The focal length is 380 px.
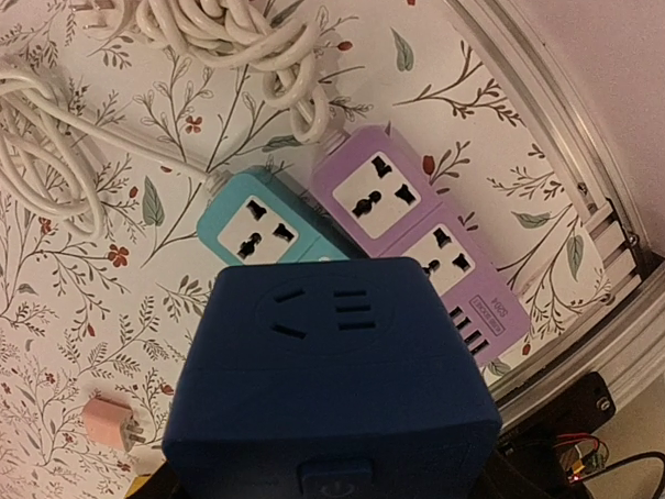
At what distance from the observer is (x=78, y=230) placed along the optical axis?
0.216 metres

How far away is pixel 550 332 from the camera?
241 mm

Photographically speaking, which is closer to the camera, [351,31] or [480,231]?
[351,31]

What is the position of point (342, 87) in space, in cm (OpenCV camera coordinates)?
(0.6, -9.2, 20.0)

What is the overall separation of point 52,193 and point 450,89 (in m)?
0.285

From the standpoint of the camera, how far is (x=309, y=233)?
0.196 meters

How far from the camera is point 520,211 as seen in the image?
21.7cm

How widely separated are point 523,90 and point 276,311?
8.15 inches

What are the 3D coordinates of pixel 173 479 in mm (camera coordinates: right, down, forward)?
(-33, 48, 63)

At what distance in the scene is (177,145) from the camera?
0.214 metres

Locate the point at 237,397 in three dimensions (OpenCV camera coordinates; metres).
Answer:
(-0.016, 0.026, 0.061)

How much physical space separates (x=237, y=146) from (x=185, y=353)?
0.156 metres

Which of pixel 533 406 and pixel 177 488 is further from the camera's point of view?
pixel 533 406

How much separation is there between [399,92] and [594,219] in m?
0.173

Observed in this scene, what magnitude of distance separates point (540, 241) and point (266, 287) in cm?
20.1

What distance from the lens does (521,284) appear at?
23.1 centimetres

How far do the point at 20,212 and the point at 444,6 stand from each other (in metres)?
0.344

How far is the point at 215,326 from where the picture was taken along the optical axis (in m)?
0.078

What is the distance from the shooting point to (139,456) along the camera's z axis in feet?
0.997

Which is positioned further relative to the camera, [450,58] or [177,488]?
[450,58]

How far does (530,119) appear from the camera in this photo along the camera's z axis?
202 mm

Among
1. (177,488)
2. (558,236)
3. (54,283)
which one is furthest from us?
(54,283)

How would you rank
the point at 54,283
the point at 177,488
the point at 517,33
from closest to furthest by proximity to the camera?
the point at 177,488, the point at 517,33, the point at 54,283
